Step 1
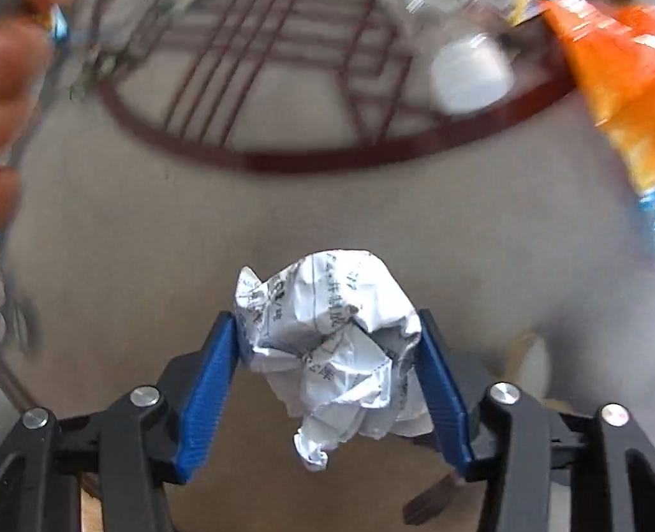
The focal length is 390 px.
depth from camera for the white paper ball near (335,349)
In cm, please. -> roughly 10.6 cm
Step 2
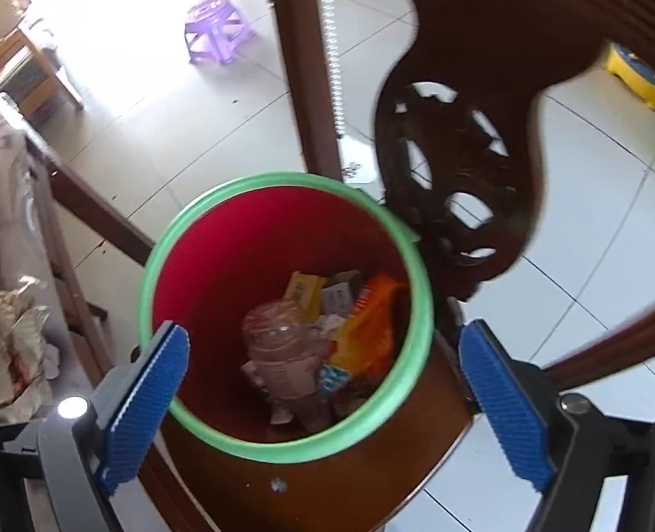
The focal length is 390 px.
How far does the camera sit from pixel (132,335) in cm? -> roughly 107.9 cm
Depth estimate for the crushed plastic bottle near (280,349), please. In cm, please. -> roughly 34.8 cm
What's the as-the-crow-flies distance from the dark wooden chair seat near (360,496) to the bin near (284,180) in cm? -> roughly 39.4 cm
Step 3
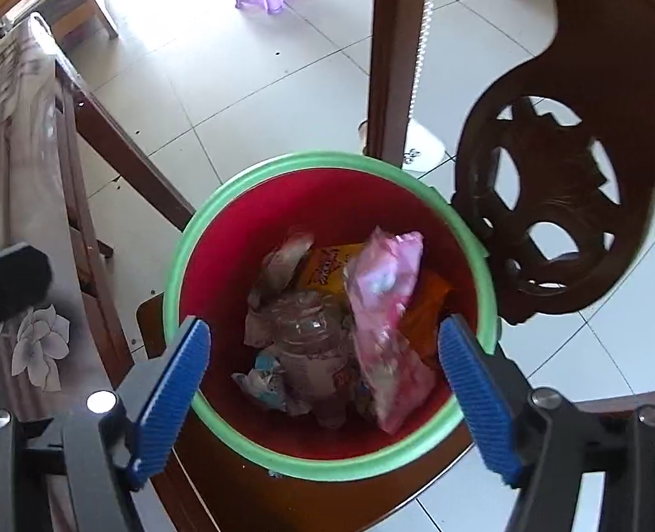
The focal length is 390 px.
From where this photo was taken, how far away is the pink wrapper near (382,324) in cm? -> roughly 30.7 cm
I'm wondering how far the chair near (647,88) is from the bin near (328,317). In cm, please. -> roughly 28.0 cm
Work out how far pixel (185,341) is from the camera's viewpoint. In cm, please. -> roughly 10.4 cm
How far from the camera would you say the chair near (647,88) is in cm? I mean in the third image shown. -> roughly 12.4 cm
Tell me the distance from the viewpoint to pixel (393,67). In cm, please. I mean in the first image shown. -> roughly 16.9 cm
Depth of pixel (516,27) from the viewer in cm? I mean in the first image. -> roughly 15.5 cm
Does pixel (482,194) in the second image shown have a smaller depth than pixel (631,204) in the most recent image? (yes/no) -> no
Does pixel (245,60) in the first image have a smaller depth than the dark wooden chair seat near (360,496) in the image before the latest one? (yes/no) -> yes
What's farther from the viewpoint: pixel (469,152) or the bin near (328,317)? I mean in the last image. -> the bin near (328,317)
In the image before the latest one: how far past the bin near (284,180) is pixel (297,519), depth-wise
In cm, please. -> roughly 9.0 cm
